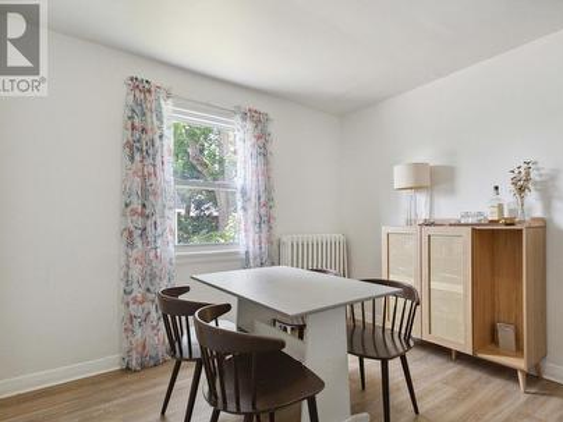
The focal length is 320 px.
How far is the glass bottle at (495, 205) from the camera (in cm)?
255.1
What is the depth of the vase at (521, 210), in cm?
253.5
